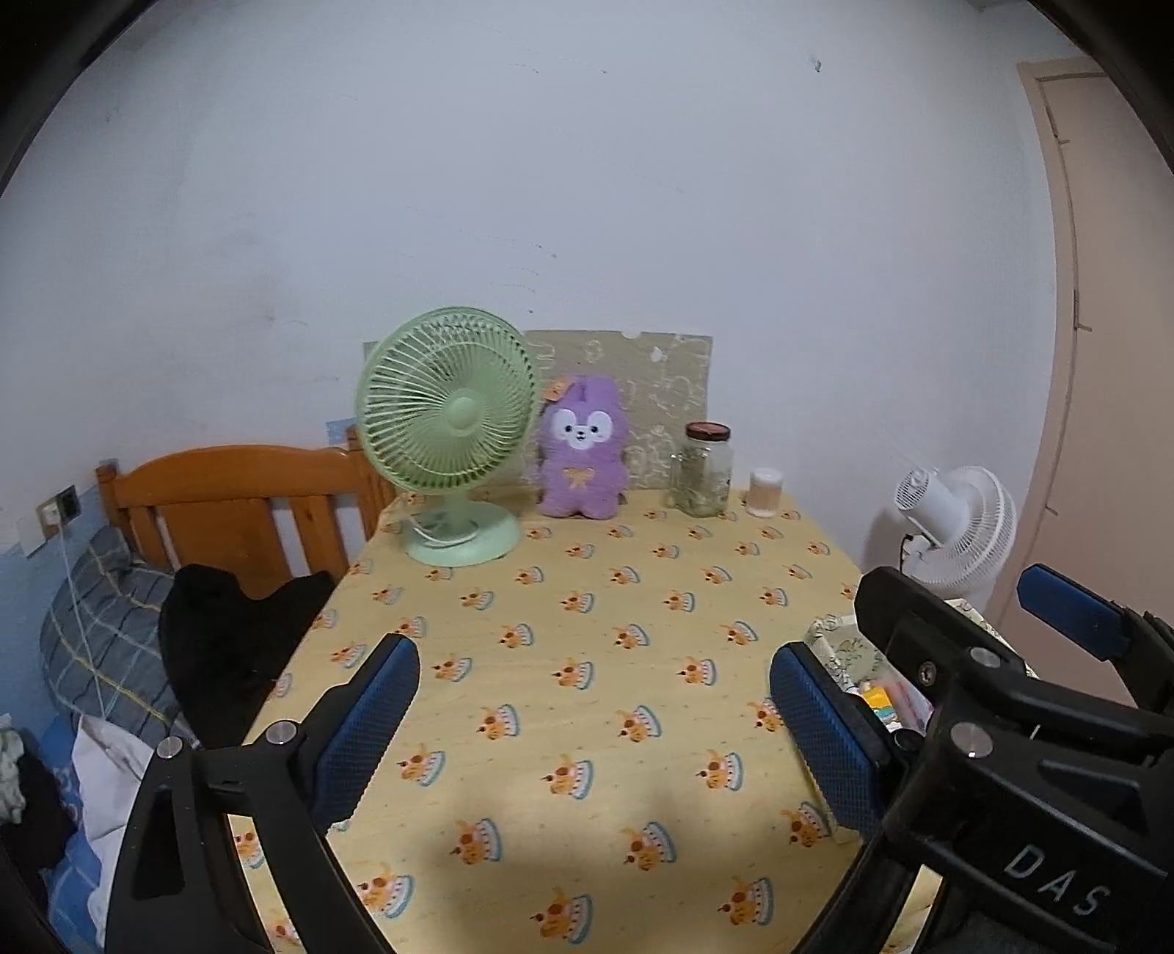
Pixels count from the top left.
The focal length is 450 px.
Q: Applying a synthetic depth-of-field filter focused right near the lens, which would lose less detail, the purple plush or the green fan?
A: the green fan
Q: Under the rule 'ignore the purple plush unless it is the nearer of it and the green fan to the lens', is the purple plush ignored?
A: yes
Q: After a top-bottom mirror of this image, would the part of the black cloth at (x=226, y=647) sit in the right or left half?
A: left
